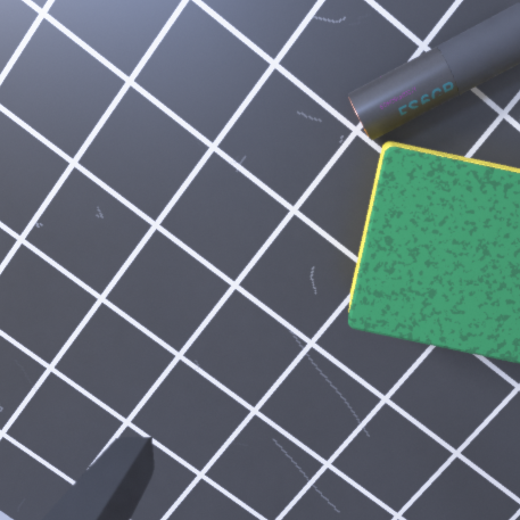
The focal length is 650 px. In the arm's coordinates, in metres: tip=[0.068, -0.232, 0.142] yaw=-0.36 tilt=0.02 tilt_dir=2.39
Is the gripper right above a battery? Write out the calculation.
Battery: pixel (446, 71)
Spot straight below the gripper: (359, 287)
Offset right in the picture ≈ 0.028 m
Offset up in the picture ≈ 0.070 m
Picture right, in the arm's axes = (cos(yaw), sin(yaw)) = (cos(-0.36), sin(-0.36)) = (0.936, -0.352)
Picture up, in the arm's axes = (-sin(yaw), cos(yaw)) = (0.352, 0.936)
Move = offset right × picture right + offset up × picture up = 0.028 × (0.936, -0.352) + 0.070 × (0.352, 0.936) = (0.051, 0.056) m
Goal = tip + move = (0.068, -0.232) + (0.051, 0.056) = (0.119, -0.176) m
Length of the move = √(0.051² + 0.056²) = 0.076 m
Lined up (within 0.02 m)? 0.076 ≥ 0.02, so no
